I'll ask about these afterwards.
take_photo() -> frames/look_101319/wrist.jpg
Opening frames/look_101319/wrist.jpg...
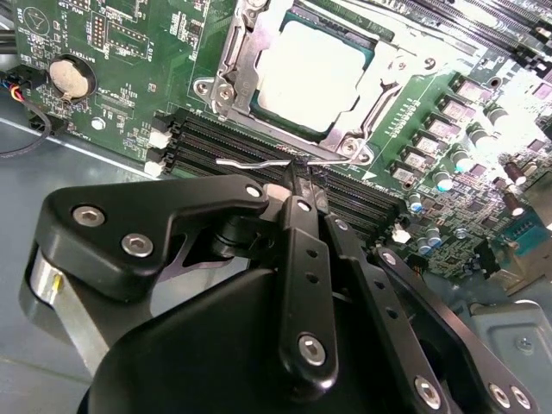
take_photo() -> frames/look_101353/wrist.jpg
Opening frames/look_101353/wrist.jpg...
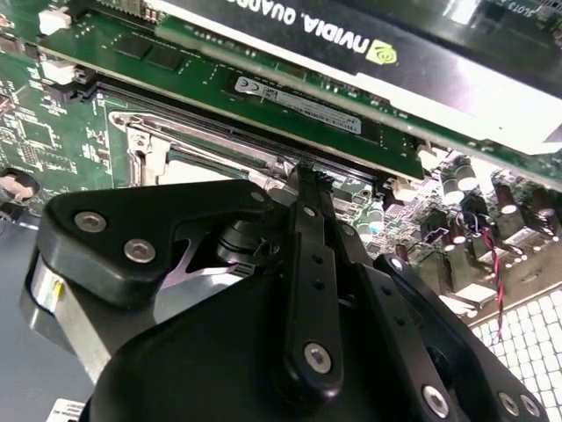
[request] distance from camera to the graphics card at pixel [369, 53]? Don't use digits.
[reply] six centimetres
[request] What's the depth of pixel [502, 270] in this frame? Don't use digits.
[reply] eighteen centimetres
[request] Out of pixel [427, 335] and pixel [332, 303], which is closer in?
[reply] pixel [332, 303]
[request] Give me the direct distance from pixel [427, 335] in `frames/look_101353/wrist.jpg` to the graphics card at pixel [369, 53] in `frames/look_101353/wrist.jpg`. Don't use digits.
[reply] eight centimetres
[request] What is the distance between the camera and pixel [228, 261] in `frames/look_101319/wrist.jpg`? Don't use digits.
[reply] eleven centimetres
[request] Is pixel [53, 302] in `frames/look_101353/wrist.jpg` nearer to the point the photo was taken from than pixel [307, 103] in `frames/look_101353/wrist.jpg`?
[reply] yes
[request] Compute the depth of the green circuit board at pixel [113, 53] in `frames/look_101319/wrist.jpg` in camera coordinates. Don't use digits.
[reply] seventeen centimetres
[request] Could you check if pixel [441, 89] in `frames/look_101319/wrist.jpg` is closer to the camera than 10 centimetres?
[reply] no
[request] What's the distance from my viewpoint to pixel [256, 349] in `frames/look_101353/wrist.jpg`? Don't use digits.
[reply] seven centimetres
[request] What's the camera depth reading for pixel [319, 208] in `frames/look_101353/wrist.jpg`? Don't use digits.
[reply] thirteen centimetres
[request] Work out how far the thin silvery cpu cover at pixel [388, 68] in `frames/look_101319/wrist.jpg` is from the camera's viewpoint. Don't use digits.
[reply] fifteen centimetres
